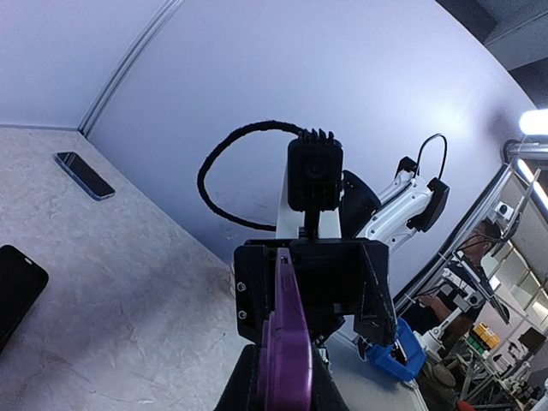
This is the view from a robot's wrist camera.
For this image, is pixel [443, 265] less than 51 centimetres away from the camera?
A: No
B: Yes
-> A
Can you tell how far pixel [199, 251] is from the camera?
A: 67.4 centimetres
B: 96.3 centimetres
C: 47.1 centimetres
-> A
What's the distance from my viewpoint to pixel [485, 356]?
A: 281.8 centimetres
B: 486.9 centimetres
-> A
